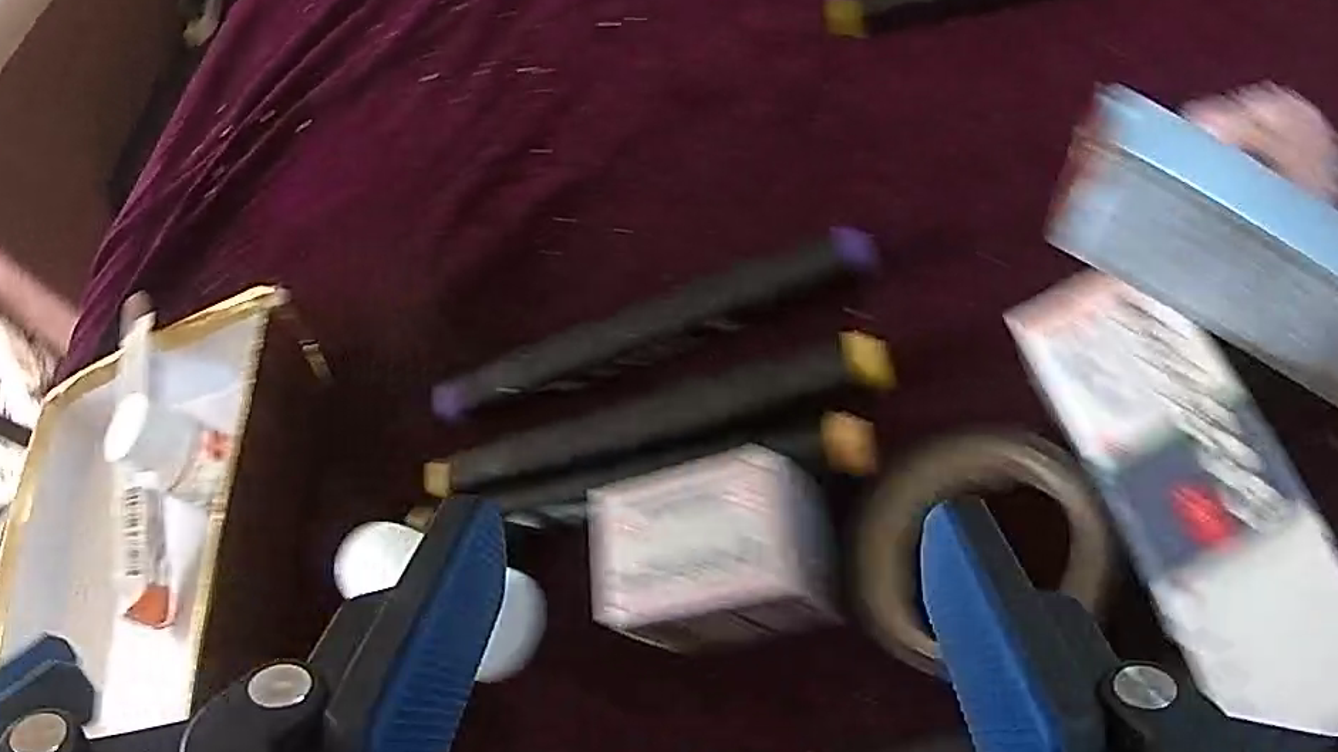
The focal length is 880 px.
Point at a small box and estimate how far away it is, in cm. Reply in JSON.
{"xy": [718, 550], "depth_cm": 18.8}
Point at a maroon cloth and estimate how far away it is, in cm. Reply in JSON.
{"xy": [612, 103], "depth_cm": 33.0}
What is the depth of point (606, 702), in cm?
20.7
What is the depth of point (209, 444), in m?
0.288
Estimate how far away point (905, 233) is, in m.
0.240
